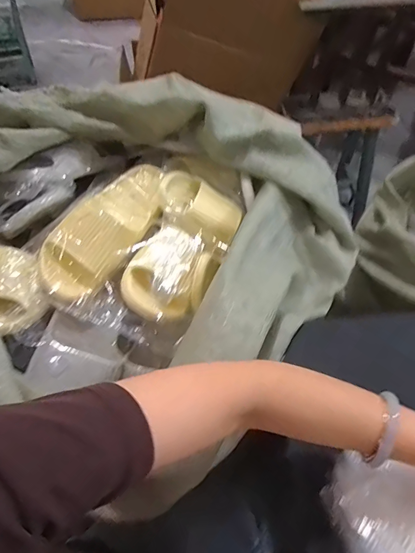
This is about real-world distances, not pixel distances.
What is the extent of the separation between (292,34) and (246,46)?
16.9 centimetres

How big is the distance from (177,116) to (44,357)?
39.6 centimetres

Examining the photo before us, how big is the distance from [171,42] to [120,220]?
2.896ft

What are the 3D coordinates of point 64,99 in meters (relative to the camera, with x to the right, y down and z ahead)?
(-0.230, -0.286, 0.600)

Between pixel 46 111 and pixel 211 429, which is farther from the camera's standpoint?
pixel 46 111

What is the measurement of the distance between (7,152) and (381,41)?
1.902 m

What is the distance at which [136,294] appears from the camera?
47.9 centimetres

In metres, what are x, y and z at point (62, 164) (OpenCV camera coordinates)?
(-0.211, -0.162, 0.541)

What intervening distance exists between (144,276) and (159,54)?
946mm

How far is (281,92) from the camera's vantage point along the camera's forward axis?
1361mm

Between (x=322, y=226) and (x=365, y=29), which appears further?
(x=365, y=29)

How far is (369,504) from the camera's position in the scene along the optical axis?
350 millimetres

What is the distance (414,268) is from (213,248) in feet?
1.375

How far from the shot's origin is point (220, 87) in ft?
4.240

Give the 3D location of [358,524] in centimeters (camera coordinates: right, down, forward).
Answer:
(13.9, 22.8, 34.2)

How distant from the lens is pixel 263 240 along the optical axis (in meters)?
0.524

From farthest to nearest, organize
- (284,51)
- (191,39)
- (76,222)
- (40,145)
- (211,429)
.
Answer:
(284,51)
(191,39)
(40,145)
(76,222)
(211,429)

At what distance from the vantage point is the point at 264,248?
0.524 meters

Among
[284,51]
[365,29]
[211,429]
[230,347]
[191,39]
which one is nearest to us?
[211,429]

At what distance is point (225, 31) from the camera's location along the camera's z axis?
1249 millimetres

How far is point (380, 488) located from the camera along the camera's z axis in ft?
1.179

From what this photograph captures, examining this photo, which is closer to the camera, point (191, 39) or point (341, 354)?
point (341, 354)

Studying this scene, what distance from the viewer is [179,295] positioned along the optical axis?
479mm
